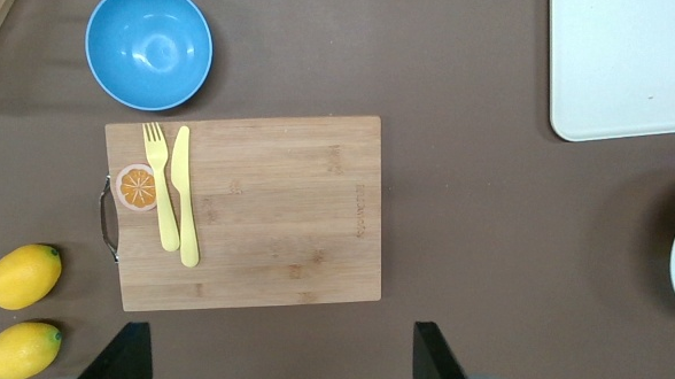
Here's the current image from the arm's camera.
- How far forward along the gripper's pointing direction does the blue bowl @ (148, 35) sit relative to the gripper's fingertips in metres? No need to be exact.
- 0.36 m
- How far back from the lens is the orange @ (136, 180) in metres? No need to be exact.
- 0.53 m
- The orange @ (136, 180): lateral and vertical shift needed to align the TCP in metres? No need to be exact.
- Left: 0.20 m; up: 0.01 m
- need to line up on the blue bowl, how much each way
Report lengths in metres. No need to be exact.
- Left: 0.18 m; up: 0.18 m
